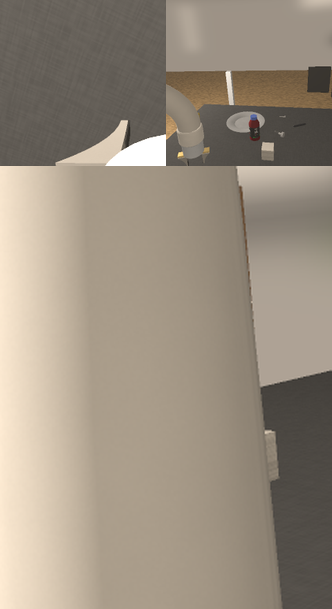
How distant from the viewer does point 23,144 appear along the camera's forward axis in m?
0.26

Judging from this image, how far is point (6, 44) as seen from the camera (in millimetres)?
218

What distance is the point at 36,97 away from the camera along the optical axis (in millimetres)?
230

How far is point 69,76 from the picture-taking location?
0.21 metres

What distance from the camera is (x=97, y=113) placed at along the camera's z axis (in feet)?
0.72

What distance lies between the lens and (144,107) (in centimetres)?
20.1

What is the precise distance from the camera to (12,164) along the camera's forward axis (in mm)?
272
